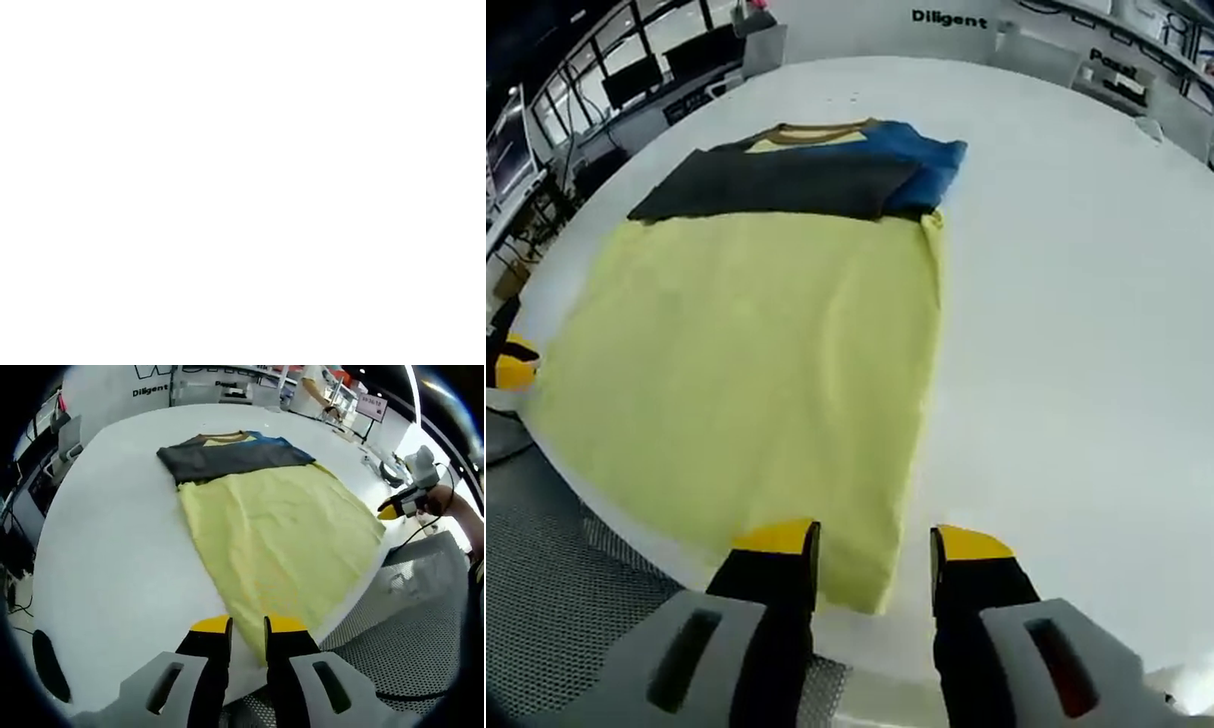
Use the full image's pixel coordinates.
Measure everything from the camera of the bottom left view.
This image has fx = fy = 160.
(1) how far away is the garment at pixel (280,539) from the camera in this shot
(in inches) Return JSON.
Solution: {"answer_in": 7.4}
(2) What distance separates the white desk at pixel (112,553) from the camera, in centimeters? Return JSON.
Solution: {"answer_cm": 13.7}
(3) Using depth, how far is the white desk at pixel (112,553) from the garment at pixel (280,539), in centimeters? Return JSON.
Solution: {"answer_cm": 20.1}
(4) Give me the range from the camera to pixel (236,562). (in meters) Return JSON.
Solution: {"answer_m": 0.161}
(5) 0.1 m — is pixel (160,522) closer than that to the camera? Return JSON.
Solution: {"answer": false}
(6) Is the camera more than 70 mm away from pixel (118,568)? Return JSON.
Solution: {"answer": true}
